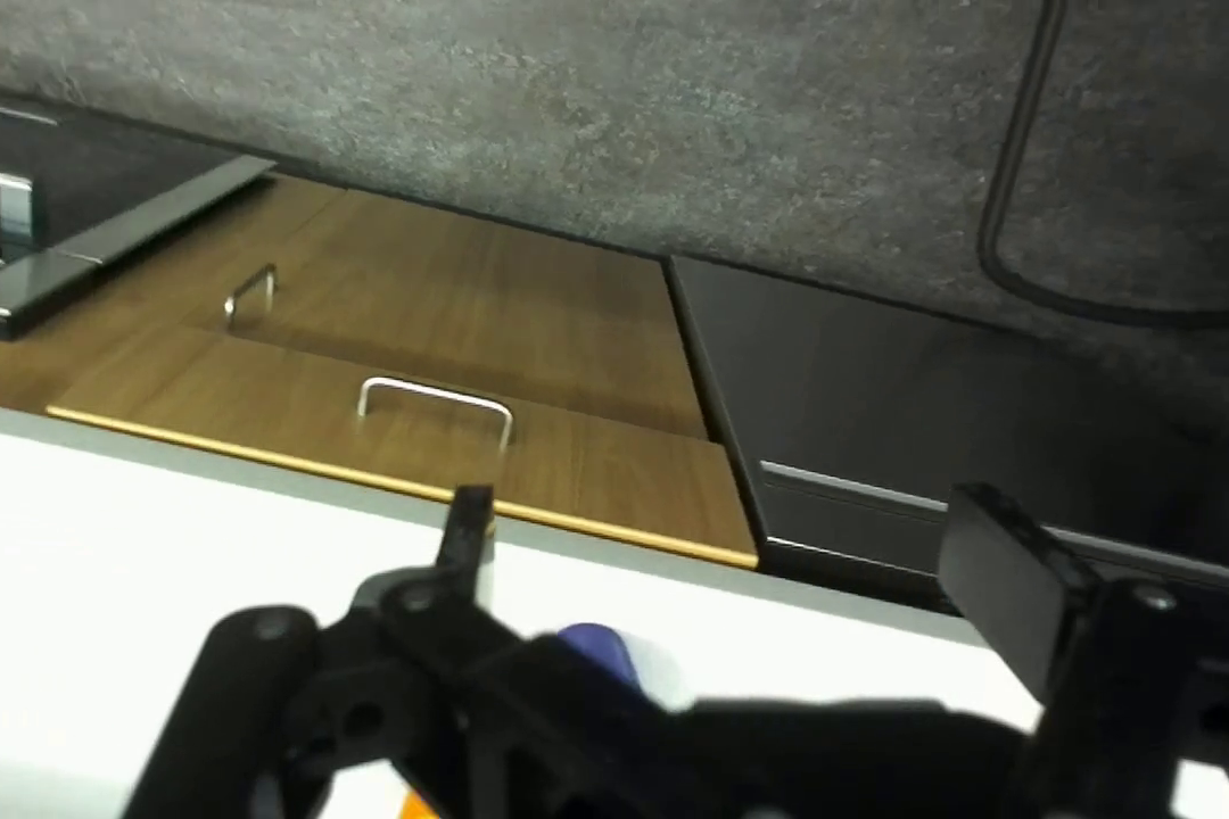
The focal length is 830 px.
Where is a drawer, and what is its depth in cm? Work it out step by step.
Position in the image: (212, 390)
Opposite edges: (99, 366), (739, 506)
Size in pixels = sqrt((739 - 99)**2 + (506 - 366)**2) = 655 px
Real size ~ 44.9 cm
Distance from the camera = focal length * real size / size in pixels = 830 * 44.9 / 655 = 56.9 cm
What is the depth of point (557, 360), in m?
0.77
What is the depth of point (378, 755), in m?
0.12
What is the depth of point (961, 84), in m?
1.12
